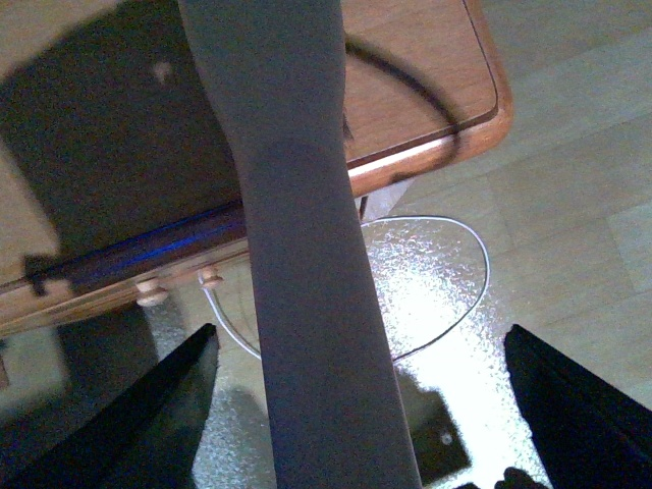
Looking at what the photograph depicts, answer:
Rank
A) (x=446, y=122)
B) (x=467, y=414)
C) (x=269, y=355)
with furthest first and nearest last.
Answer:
1. (x=467, y=414)
2. (x=446, y=122)
3. (x=269, y=355)

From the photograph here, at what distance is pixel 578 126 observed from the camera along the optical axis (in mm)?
630

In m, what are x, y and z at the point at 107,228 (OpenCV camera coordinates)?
(-0.089, -0.008, 0.164)

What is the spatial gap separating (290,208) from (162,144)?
0.336ft

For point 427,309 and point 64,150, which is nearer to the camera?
point 64,150

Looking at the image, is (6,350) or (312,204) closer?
(312,204)

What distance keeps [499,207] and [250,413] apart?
0.517m

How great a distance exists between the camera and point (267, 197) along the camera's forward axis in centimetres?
8.9

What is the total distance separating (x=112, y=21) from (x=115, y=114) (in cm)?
4.0

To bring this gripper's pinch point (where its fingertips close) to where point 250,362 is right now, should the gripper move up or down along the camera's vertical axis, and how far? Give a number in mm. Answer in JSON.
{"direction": "down", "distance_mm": 161}

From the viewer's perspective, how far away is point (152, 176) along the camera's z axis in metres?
0.163

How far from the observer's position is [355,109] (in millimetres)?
150

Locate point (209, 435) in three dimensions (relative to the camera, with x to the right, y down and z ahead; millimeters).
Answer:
(-191, 305, 659)

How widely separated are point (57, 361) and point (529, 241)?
0.804 m

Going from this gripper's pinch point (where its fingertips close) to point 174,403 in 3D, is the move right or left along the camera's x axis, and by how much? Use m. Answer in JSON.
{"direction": "left", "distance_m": 0.037}

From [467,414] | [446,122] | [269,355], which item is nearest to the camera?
[269,355]

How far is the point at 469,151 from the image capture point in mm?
149

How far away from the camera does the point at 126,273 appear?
0.162m

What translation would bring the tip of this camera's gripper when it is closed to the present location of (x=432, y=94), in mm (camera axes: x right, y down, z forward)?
(31, -79, 47)

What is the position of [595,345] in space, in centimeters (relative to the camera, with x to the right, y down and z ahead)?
(41.3, 14.8, 61.5)

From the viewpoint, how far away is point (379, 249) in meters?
0.653

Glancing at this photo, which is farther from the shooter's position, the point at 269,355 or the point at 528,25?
the point at 528,25

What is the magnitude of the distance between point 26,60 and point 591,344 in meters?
0.731

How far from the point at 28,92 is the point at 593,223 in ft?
2.312

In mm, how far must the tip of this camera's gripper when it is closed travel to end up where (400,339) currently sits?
568

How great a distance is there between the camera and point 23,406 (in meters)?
0.690

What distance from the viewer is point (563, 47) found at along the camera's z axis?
0.637 metres
